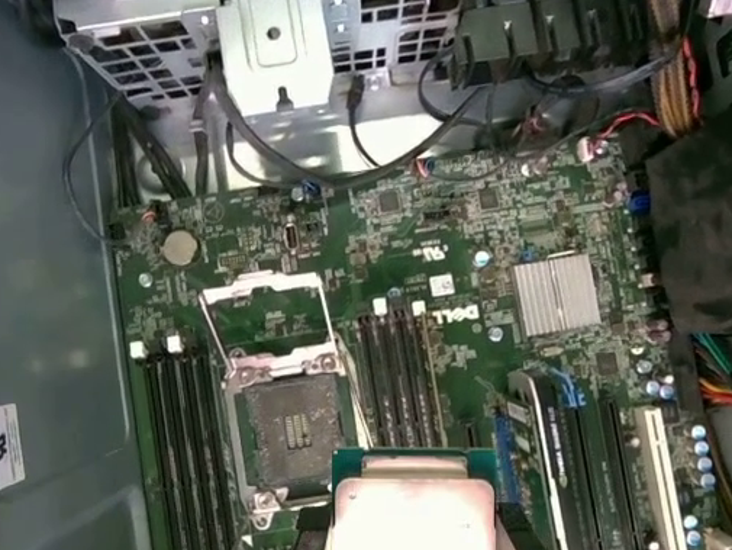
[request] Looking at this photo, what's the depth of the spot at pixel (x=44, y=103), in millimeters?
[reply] 290 millimeters
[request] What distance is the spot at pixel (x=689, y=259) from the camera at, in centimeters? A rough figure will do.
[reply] 28 centimeters
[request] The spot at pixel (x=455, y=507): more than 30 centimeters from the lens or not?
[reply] No
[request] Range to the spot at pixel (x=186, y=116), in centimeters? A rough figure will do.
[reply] 36 centimeters
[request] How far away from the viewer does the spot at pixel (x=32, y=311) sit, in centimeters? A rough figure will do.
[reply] 25 centimeters
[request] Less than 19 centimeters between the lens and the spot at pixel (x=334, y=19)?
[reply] No
